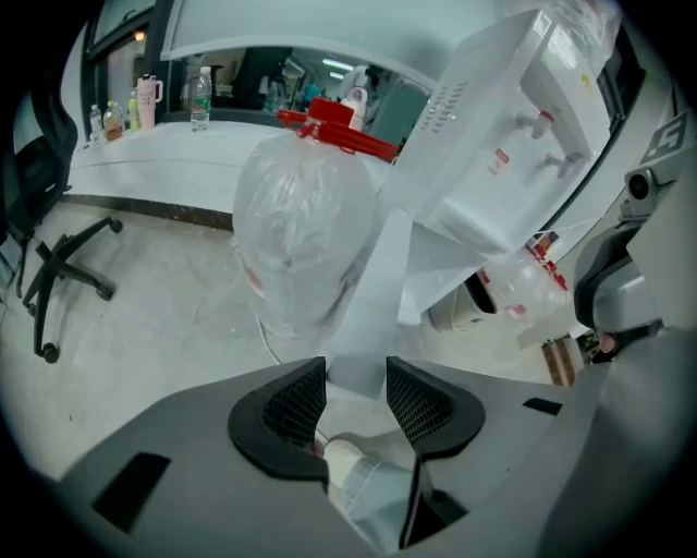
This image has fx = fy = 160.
[request] What is the distance between the camera and the spot at pixel (x=347, y=352) in millimetres? Format: JSON
[reply] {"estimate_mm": 103}
[request] Is it more than 1000 mm from the camera to the spot at pixel (x=424, y=292)? Format: JSON
[reply] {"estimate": false}
[request] Is the spot at pixel (x=405, y=388) nearer to the point the photo was taken from than the spot at pixel (x=498, y=294)? Format: JSON
[reply] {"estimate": true}
[request] Depth estimate for the spot at pixel (x=399, y=370), please. Give it in millimetres. Format: JSON
[reply] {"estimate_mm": 80}
[request] If you stretched a string from the spot at pixel (x=399, y=370) straight to the spot at pixel (x=359, y=409), how long would it be in millimetres? Format: JSON
[reply] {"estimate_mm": 457}
[request] What depth does the camera see the spot at pixel (x=332, y=384) at in millimetres? Format: JSON
[reply] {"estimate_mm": 93}
[request] From the viewpoint of this shot, is the spot at pixel (x=359, y=409) under 800 mm away? Format: JSON
[reply] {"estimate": true}
